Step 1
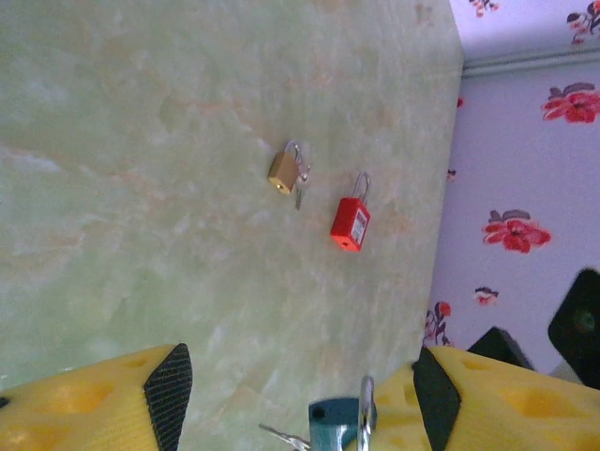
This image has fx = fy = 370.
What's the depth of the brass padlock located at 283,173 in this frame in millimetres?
289
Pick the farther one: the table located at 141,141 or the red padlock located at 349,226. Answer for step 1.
red padlock
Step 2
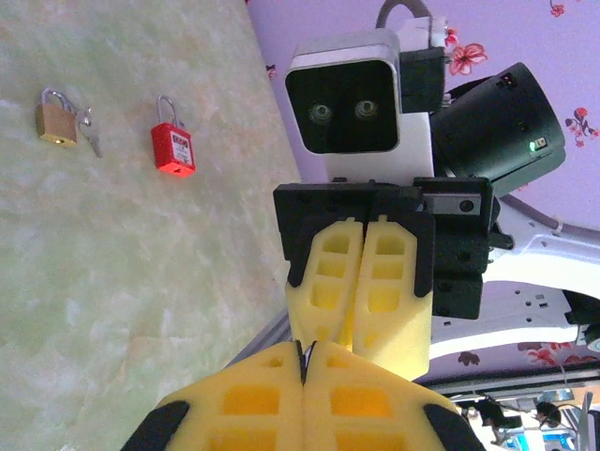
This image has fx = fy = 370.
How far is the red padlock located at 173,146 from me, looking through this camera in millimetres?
367
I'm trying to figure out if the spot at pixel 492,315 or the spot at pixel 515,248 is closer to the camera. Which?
spot at pixel 515,248
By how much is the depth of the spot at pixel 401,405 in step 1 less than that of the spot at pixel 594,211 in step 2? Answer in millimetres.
542
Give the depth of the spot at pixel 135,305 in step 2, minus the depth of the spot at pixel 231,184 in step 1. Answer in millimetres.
40
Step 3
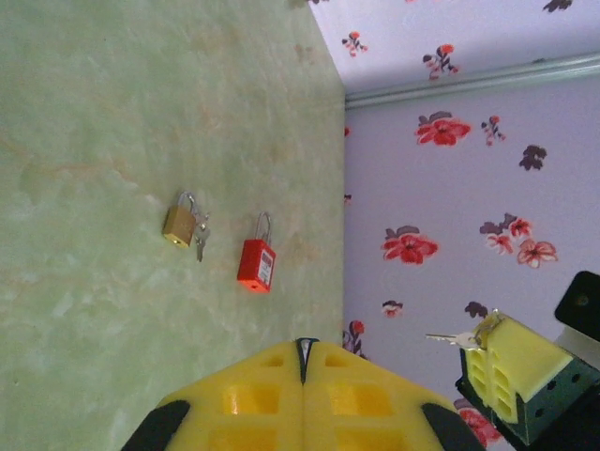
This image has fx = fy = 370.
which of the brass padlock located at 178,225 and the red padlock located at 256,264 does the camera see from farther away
red padlock
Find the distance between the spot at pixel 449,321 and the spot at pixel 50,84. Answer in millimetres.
756
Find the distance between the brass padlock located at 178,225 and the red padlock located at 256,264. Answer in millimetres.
113
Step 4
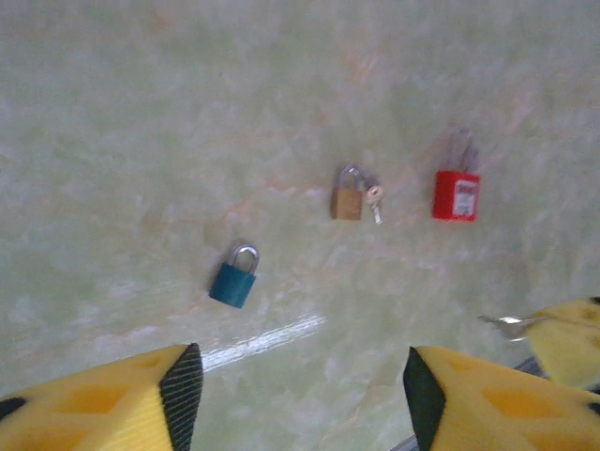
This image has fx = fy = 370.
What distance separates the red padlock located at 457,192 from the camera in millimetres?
332
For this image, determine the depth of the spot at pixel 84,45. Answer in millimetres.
200
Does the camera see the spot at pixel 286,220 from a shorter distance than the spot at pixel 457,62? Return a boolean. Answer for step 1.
True
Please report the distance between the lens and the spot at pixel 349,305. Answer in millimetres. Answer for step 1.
430
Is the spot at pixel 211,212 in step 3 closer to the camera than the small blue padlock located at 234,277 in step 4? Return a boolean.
False
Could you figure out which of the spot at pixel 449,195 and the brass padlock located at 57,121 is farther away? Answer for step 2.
brass padlock located at 57,121
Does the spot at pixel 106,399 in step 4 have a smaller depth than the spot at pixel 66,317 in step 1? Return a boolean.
True
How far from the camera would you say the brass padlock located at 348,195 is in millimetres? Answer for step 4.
286
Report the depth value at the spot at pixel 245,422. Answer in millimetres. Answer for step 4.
271
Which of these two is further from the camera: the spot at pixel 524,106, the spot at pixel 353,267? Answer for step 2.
spot at pixel 524,106
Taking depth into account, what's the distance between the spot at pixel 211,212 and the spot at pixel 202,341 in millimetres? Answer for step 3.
111
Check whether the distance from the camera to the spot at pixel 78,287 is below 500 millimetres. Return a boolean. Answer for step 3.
True
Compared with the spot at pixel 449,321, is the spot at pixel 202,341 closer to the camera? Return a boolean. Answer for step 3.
True
